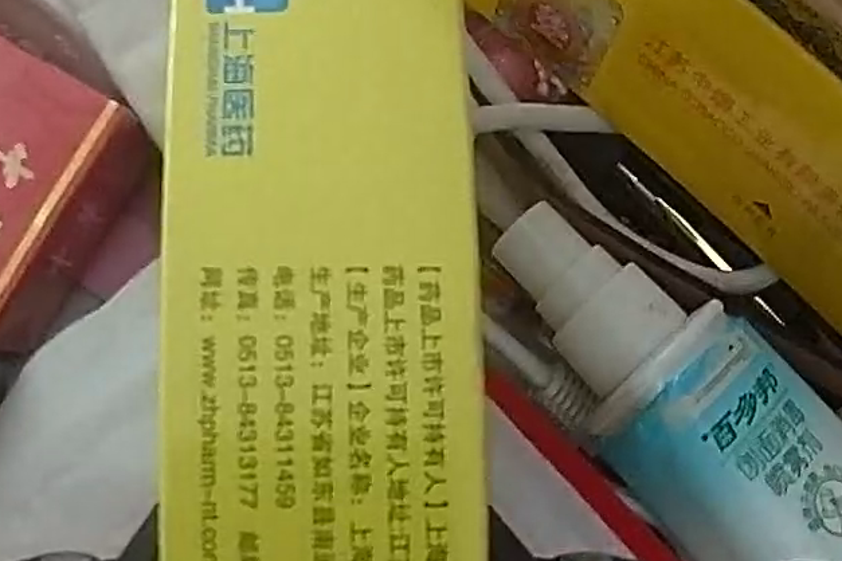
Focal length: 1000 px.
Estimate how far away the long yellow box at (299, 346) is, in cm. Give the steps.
True size ≈ 3.5 cm
Opposite edges: (160, 347), (478, 345)
Size in the image = √((478 − 160)² + (347 − 345)²) = 318 px
Distance from the camera = focal length × true size ÷ size in the image = 1000 × 3.5 ÷ 318 = 11.0 cm
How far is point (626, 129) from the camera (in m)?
0.184
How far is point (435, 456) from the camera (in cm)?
10.8
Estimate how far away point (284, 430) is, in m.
0.108
